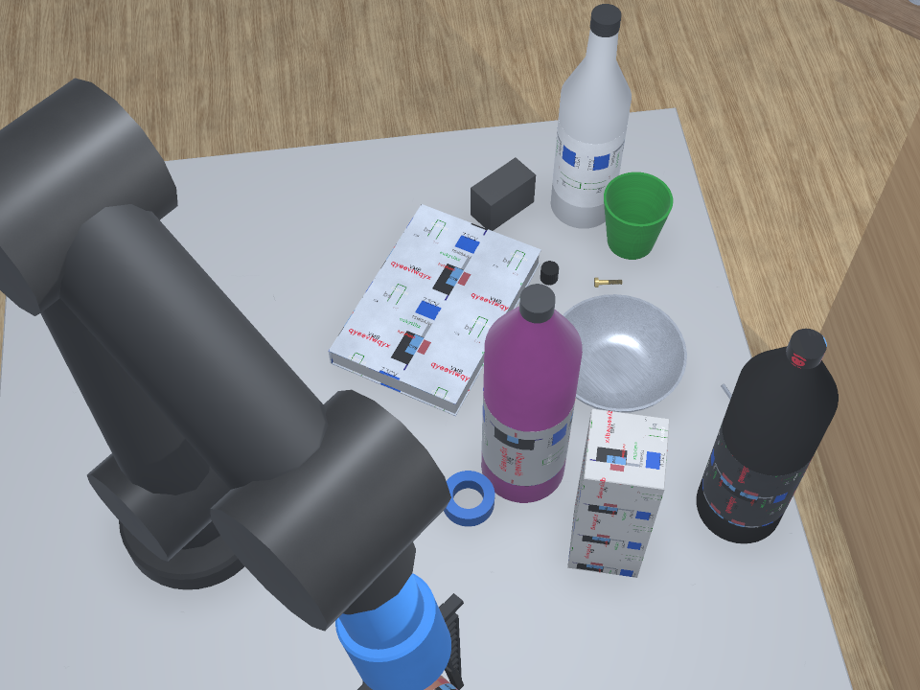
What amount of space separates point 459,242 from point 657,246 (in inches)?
9.22

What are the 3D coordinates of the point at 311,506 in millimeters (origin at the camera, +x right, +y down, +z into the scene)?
(-93, 101, 794)

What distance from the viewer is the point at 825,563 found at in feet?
6.959

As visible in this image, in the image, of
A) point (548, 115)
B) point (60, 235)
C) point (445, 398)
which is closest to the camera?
point (60, 235)

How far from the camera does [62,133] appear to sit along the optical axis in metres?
0.807

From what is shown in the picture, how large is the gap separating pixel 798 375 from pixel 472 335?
16.77 inches

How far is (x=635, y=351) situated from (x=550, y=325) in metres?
0.339

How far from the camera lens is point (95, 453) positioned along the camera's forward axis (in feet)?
4.397

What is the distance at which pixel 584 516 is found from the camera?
116.2cm

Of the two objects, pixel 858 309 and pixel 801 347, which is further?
pixel 858 309

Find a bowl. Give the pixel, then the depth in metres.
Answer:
[626,353], 1.401 metres

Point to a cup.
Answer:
(636, 208)

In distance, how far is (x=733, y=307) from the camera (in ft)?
4.717

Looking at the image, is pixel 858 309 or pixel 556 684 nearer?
pixel 556 684

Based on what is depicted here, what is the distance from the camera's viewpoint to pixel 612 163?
1410mm

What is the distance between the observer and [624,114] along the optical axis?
1.351 m

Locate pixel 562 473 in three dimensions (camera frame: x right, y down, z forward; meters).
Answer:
(0.105, 0.133, 1.304)

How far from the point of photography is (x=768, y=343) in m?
2.352

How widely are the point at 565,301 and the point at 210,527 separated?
0.479 meters
